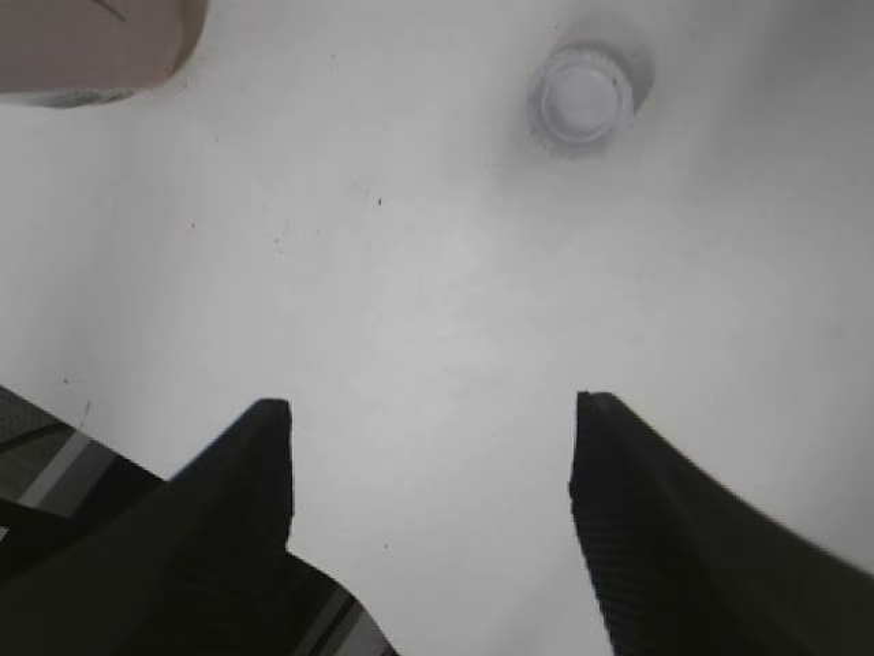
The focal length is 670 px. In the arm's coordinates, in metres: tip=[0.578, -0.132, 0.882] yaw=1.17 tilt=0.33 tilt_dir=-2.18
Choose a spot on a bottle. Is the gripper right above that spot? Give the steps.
Bottle: at (71, 53)
Going straight down, the gripper lands at: (531, 272)
Error right in the image ≈ -0.117 m
Error up in the image ≈ 0.066 m
Image right, in the arm's axes = (cos(yaw), sin(yaw)) = (cos(1.17), sin(1.17)) = (0.390, 0.921)
Image up, in the arm's axes = (-sin(yaw), cos(yaw)) = (-0.921, 0.390)
Move = error right × image right + error up × image up = -0.117 × (0.390, 0.921) + 0.066 × (-0.921, 0.390) = (-0.106, -0.082) m
Target = tip + move = (0.578, -0.132) + (-0.106, -0.082) = (0.472, -0.214) m
Length of the move = √((-0.106)² + (-0.082)²) = 0.134 m
Lined up (within 0.02 m)? 0.134 ≥ 0.02, so no
